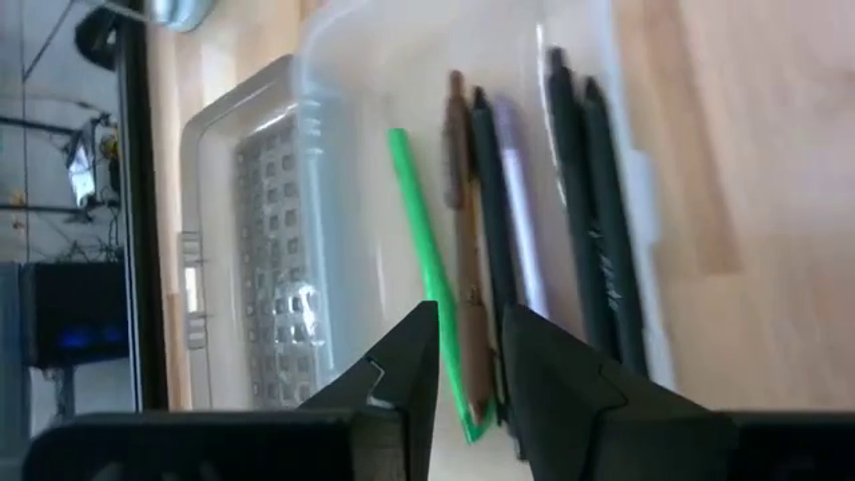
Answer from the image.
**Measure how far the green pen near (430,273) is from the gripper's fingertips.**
roughly 2.9 inches

